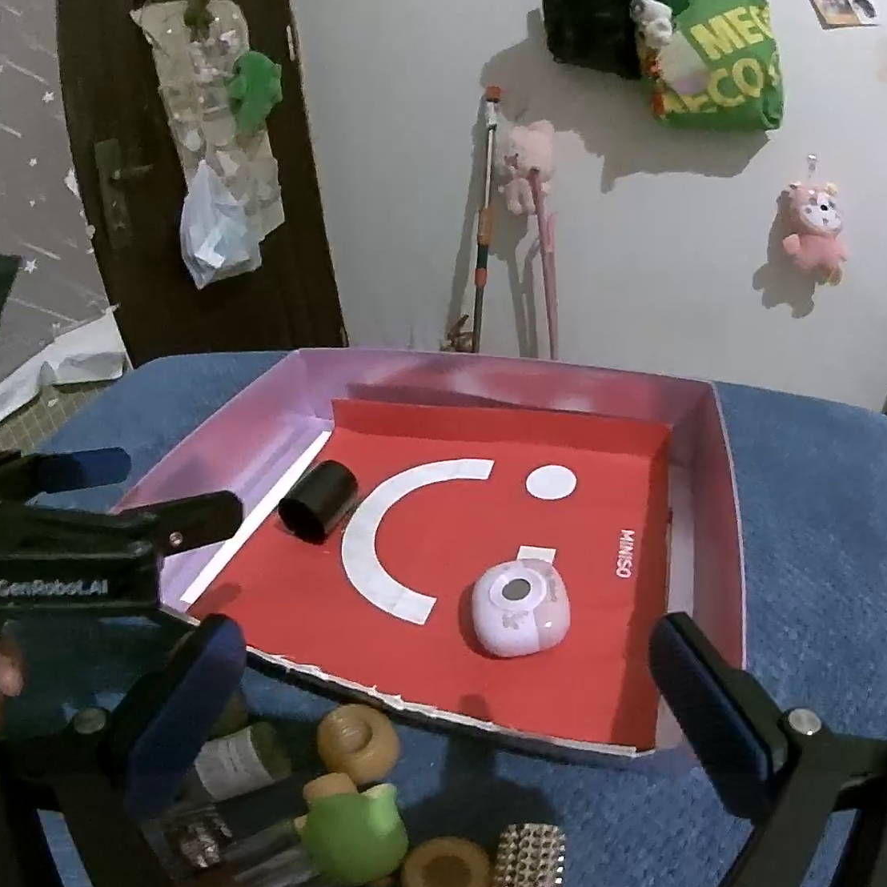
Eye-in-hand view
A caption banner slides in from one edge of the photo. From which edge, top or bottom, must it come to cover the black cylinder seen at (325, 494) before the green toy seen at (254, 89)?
Bottom
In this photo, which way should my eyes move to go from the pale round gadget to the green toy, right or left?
Left
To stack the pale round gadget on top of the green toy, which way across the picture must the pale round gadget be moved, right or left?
Left
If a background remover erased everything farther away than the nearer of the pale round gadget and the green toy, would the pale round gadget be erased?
No
